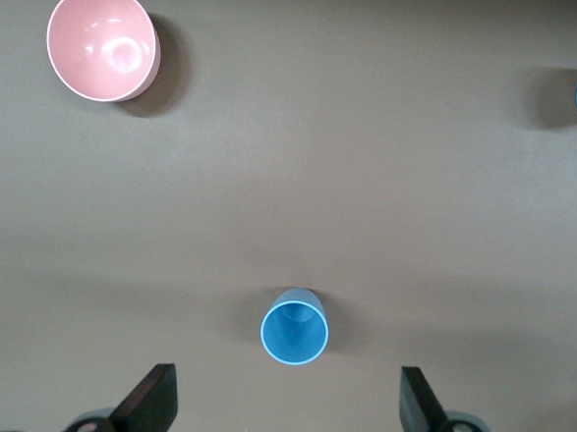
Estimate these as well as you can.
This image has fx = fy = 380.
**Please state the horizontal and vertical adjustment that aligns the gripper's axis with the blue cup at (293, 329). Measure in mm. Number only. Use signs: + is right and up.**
-18, -108

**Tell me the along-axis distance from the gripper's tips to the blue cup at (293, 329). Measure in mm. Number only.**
348

